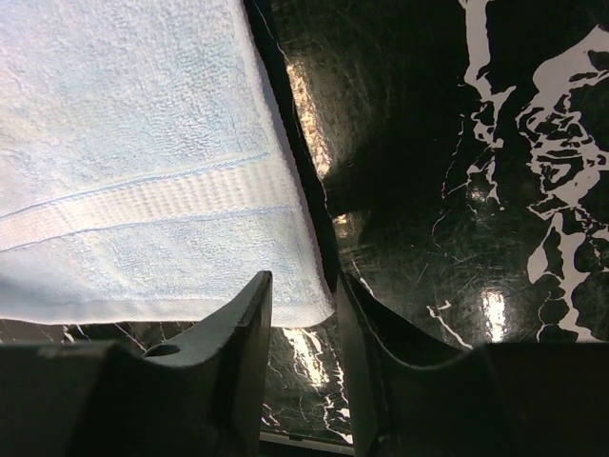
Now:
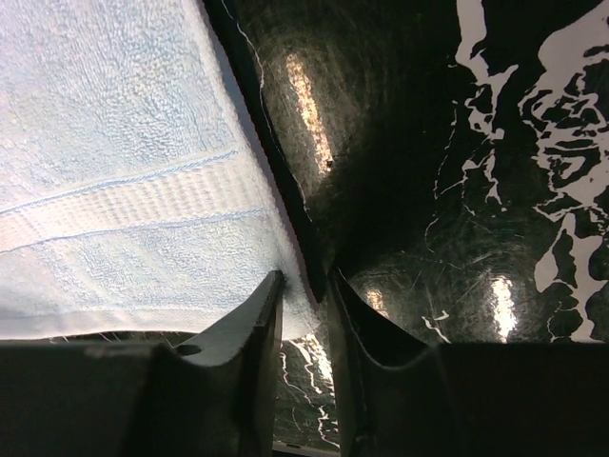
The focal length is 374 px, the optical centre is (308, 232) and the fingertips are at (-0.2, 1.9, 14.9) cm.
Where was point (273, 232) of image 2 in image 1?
[295, 227]
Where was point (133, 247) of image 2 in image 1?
[163, 238]
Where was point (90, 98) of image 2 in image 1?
[141, 102]
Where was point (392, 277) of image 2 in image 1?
[401, 269]
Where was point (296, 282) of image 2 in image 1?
[313, 275]
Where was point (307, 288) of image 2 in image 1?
[323, 280]
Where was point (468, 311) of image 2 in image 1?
[468, 301]
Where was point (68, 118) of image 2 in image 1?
[118, 119]
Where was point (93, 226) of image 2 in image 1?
[126, 218]
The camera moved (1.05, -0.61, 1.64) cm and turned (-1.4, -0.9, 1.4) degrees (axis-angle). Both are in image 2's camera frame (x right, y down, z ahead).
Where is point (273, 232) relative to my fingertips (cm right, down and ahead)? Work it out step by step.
Same point in image 1: (295, 227)
Lens distortion: small
Without the rotation = (295, 227) rotated by (1.4, 0.9, -1.4) degrees = (301, 218)
Disparity in x = 301 − 273 = 28 px
Pixels from centre = 301 − 308 = -7 px
Depth = (focal length × move right − pixels from centre × move ahead) / disparity = (374 × 1.05 − (-7) × 1.64) / 28 = (392.7 − (-11.48)) / 28 = 404.18 / 28 = 14.4 cm
Right of the camera = (x − centre x) × depth / focal length = (273 − 308) × 14.4 / 374 = -1.3 cm
Down from the camera = (y − centre y) × depth / focal length = (232 − 232) × 14.4 / 374 = 0.0 cm
Offset = (right, down, depth) − fingertips = (-1.3, 0.0, 14.4) − (-0.2, 1.9, 14.9) = (-1.1, -1.9, -0.5) cm
If I closed now, would that point be between the fingertips? maybe
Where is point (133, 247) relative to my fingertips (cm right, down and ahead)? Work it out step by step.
Same point in image 1: (163, 238)
Lens distortion: small
Without the rotation = (163, 238) rotated by (1.4, 0.9, -1.4) degrees = (170, 232)
Disparity in x = 170 − 133 = 37 px
Pixels from centre = 170 − 308 = -138 px
Depth = (focal length × move right − pixels from centre × move ahead) / disparity = (374 × 1.05 − (-138) × 1.64) / 37 = (392.7 − (-226.32)) / 37 = 619.02 / 37 = 16.7 cm
Right of the camera = (x − centre x) × depth / focal length = (133 − 308) × 16.7 / 374 = -7.8 cm
Down from the camera = (y − centre y) × depth / focal length = (247 − 232) × 16.7 / 374 = 0.7 cm
Offset = (right, down, depth) − fingertips = (-7.8, 0.7, 16.7) − (-0.2, 1.9, 14.9) = (-7.6, -1.2, 1.8) cm
If I closed now, would that point be between the fingertips? no
